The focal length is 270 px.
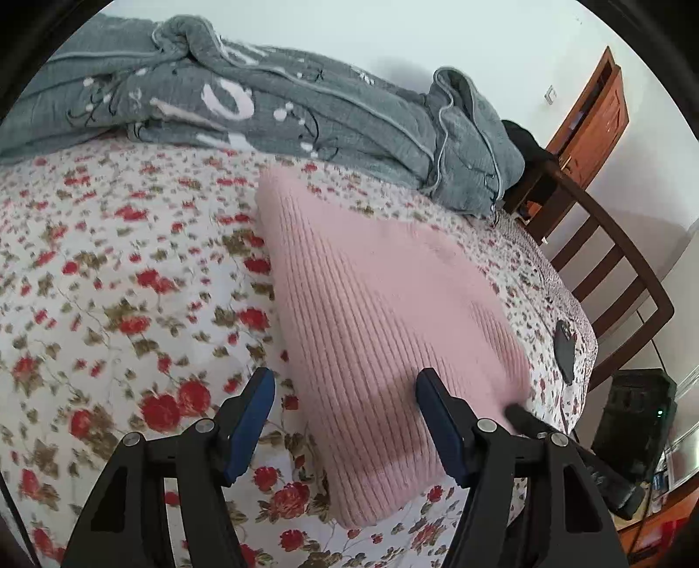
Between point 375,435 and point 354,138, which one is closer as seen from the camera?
point 375,435

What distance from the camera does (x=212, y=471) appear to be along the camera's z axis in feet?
0.18

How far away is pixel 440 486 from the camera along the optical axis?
0.496ft

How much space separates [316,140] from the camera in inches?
16.37

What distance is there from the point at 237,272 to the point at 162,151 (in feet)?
0.95

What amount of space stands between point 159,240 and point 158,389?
14.0 centimetres

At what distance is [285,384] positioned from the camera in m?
0.16

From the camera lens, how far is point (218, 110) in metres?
0.30

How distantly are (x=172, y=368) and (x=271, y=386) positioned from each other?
0.07m

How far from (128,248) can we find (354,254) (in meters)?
0.19

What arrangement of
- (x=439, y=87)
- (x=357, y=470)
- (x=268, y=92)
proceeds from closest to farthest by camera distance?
(x=357, y=470)
(x=268, y=92)
(x=439, y=87)

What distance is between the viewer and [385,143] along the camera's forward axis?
0.45 metres

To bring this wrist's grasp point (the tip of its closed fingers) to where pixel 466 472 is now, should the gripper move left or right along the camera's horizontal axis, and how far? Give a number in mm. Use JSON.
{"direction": "right", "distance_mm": 35}

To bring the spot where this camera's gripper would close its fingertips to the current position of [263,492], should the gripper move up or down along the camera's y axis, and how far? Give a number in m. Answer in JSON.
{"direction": "down", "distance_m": 0.063}

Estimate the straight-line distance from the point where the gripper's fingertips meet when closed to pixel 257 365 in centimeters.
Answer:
6.1

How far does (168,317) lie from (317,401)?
4.50 inches

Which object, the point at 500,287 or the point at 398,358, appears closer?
the point at 398,358

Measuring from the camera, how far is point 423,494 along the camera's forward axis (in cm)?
14.3

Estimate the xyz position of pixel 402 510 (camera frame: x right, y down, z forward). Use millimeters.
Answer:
(36, 132, 132)

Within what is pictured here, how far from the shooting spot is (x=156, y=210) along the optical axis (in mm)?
212

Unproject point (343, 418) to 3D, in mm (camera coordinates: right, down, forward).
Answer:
(-1, 51, 113)

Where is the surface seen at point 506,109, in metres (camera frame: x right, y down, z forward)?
(0.709, -0.848, 0.783)

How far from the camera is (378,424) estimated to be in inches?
4.34

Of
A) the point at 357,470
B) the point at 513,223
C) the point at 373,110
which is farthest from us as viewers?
the point at 513,223

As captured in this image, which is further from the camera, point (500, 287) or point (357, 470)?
point (500, 287)

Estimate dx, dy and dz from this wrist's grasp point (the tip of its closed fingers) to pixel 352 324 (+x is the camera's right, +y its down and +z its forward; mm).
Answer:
(4, -24, 3)

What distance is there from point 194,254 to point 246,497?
18.5cm
